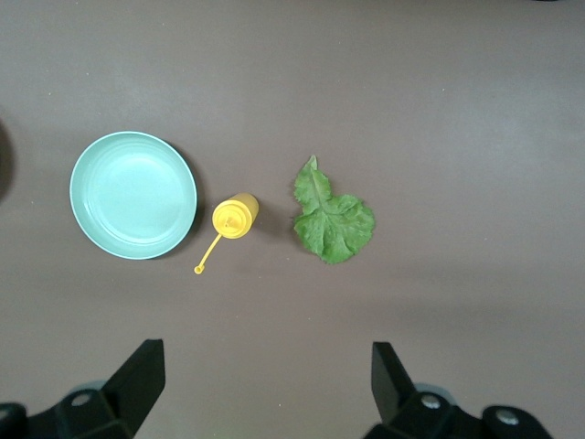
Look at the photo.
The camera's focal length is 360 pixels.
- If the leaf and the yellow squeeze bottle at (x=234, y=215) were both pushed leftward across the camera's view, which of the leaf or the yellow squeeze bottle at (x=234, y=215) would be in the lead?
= the yellow squeeze bottle
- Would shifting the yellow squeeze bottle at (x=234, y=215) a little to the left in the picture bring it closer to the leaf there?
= no
